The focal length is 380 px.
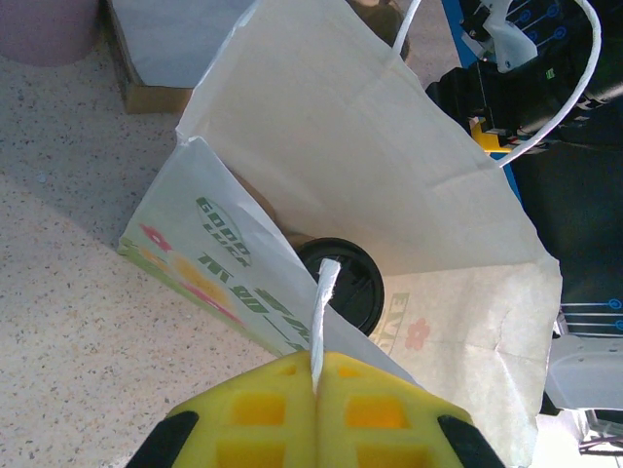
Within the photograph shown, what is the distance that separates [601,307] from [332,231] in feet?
1.85

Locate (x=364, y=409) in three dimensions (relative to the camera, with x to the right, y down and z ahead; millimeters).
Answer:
(10, 33, 71)

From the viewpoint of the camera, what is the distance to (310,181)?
0.31 m

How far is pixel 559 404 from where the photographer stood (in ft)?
1.26

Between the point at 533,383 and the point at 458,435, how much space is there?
20.6cm

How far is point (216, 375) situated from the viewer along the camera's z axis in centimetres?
36.5

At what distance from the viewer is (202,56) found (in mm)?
383

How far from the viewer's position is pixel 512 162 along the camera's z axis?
70.2 centimetres

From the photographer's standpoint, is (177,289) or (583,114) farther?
(177,289)

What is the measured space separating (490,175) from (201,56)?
0.31 meters

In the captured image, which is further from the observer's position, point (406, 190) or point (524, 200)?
point (524, 200)

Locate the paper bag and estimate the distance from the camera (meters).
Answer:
[321,127], 0.248 meters

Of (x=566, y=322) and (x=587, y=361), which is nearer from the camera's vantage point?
(x=587, y=361)

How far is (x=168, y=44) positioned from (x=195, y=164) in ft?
1.00

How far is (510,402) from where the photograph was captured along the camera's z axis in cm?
22.1

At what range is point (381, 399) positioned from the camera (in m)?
0.07

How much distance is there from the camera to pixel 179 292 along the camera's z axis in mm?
355

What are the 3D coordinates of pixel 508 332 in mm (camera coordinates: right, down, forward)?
(122, 61, 232)

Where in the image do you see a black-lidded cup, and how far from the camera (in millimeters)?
[343,286], 295 millimeters
